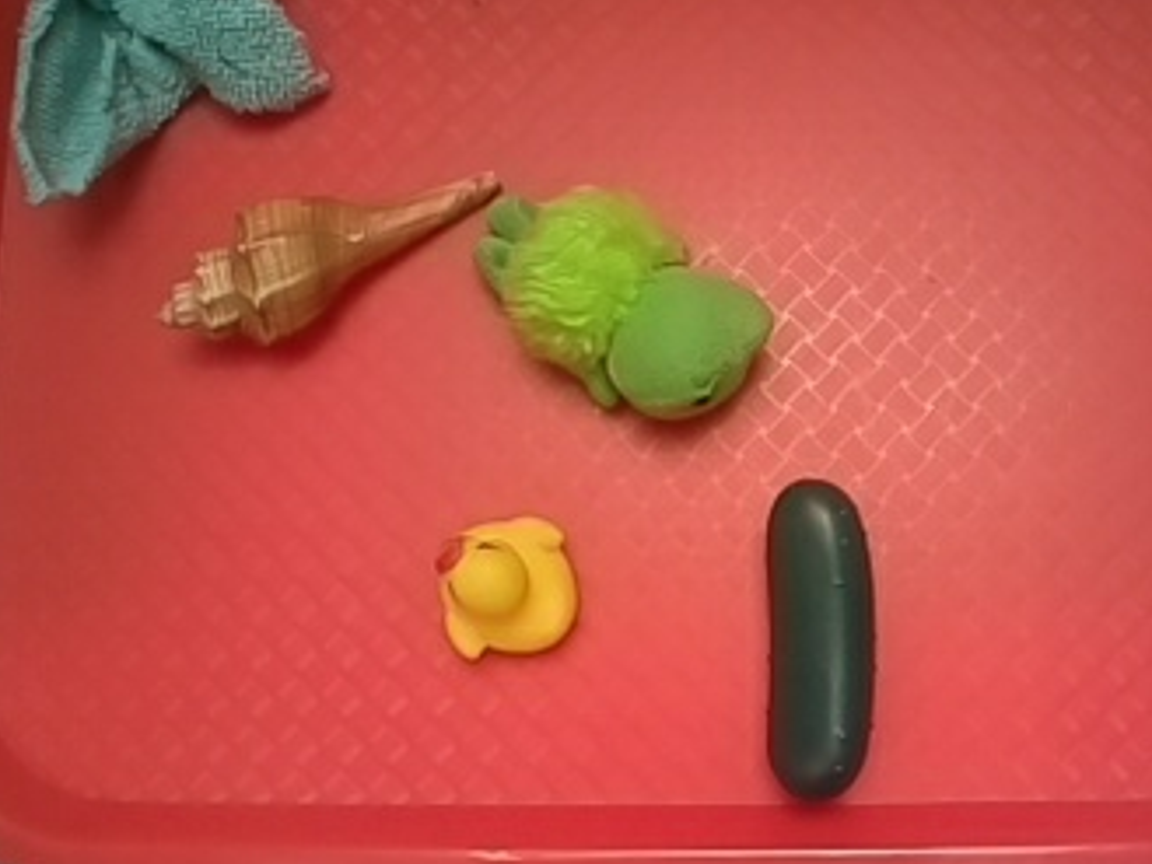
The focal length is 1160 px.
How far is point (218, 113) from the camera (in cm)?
29.8
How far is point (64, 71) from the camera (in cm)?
27.9
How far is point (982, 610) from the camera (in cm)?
27.7
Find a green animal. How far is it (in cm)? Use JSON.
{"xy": [600, 288], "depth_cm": 25.9}
